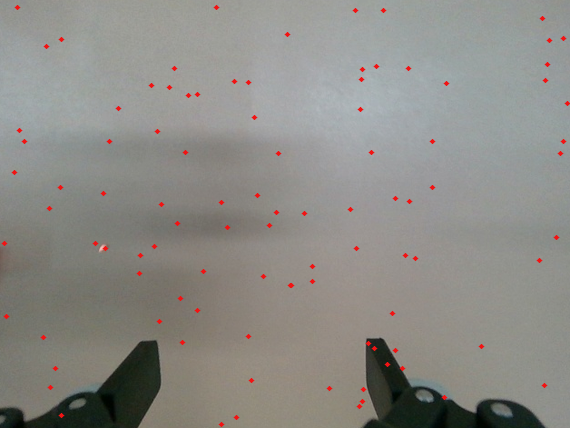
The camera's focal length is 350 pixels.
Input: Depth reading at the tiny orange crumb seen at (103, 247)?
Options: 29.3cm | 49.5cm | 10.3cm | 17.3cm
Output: 49.5cm
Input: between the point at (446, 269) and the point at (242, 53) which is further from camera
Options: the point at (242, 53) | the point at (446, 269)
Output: the point at (446, 269)
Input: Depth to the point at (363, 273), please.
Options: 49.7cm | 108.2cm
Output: 49.7cm
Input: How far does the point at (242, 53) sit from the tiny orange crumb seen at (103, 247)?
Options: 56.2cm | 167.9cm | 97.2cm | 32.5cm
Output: 32.5cm
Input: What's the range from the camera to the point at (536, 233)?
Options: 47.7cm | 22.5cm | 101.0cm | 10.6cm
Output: 47.7cm
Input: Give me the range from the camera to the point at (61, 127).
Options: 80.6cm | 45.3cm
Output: 45.3cm
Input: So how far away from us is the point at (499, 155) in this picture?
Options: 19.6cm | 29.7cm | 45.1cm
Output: 45.1cm
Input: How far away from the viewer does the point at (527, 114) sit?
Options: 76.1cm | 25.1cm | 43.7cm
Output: 43.7cm
